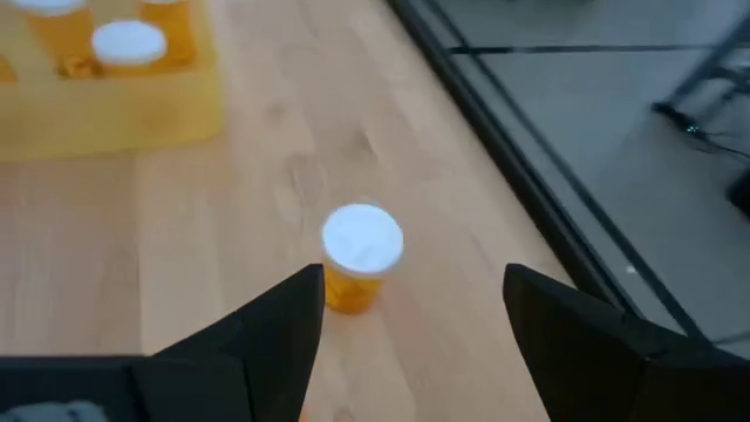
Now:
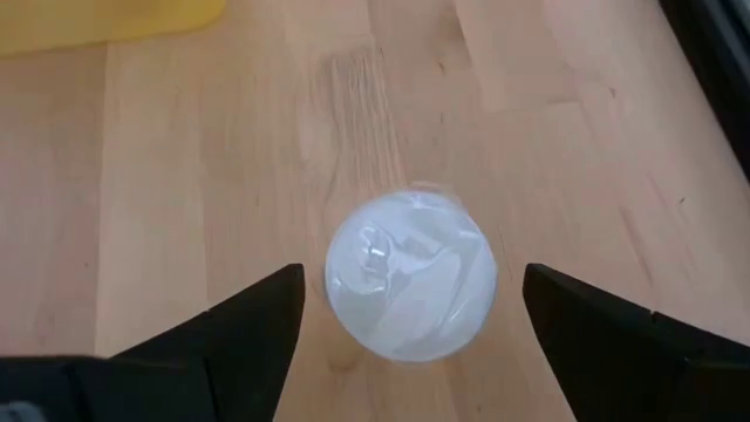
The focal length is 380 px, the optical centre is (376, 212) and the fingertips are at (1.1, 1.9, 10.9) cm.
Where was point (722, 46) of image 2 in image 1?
[499, 145]
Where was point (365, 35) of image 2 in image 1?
[310, 144]
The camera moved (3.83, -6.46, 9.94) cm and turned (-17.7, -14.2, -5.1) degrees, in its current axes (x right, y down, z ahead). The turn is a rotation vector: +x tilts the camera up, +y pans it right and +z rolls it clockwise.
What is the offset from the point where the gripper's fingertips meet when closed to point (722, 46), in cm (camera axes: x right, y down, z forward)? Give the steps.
Match in image 1: (499, 145)
Lens distortion: small
Without the rotation = (499, 145) rotated by (17.7, 14.2, 5.1) degrees = (652, 13)
Disparity in x = 652 - 722 = -70 px
Pixels from centre = 652 - 376 = 276 px
Depth = (focal length · move right - pixels from centre · move ahead) / disparity = (380 · 3.83 - 276 · 9.94) / (-70) = (1455.4 - 2743.44) / (-70) = -1288.04 / (-70) = 18.4 cm
Right of the camera ≈ 16.9 cm
Down from the camera ≈ -8.1 cm
Offset = (right, down, depth) - fingertips = (16.9, -8.1, 18.4) - (1.1, 1.9, 10.9) = (15.8, -10.0, 7.5) cm
Between the fingers? no
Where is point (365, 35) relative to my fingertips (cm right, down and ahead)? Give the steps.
Match in image 1: (310, 144)
Lens distortion: small
Without the rotation = (310, 144) rotated by (17.7, 14.2, 5.1) degrees = (416, 10)
Disparity in x = 416 - 365 = 51 px
Pixels from centre = 416 - 376 = 40 px
Depth = (focal length · move right - pixels from centre · move ahead) / disparity = (380 · 3.83 - 40 · 9.94) / 51 = (1455.4 - 397.6) / 51 = 1057.8 / 51 = 20.7 cm
Right of the camera = (x - centre x) · depth / focal length = (365 - 376) · 20.7 / 380 = -0.6 cm
Down from the camera = (y - centre y) · depth / focal length = (35 - 212) · 20.7 / 380 = -9.6 cm
Offset = (right, down, depth) - fingertips = (-0.6, -9.6, 20.7) - (1.1, 1.9, 10.9) = (-1.7, -11.5, 9.8) cm
Between the fingers? no
